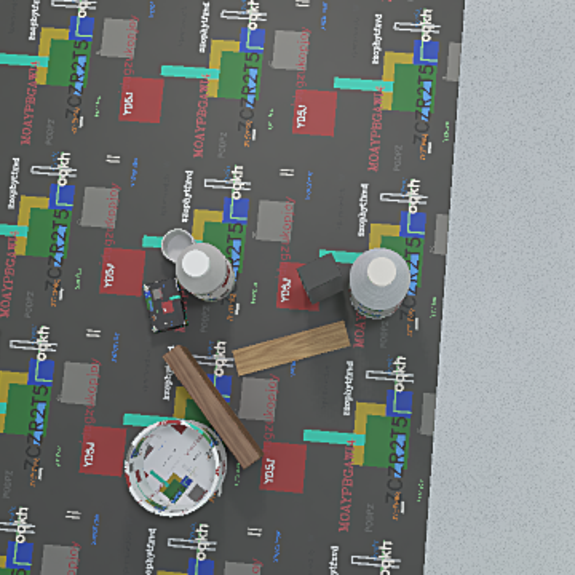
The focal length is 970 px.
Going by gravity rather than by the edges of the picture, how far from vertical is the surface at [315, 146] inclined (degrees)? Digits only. 90
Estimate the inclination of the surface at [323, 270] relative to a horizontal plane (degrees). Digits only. 1
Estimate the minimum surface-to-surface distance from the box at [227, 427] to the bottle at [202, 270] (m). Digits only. 0.063
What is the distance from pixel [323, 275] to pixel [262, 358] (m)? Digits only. 0.185
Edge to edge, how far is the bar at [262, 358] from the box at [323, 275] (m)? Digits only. 0.029
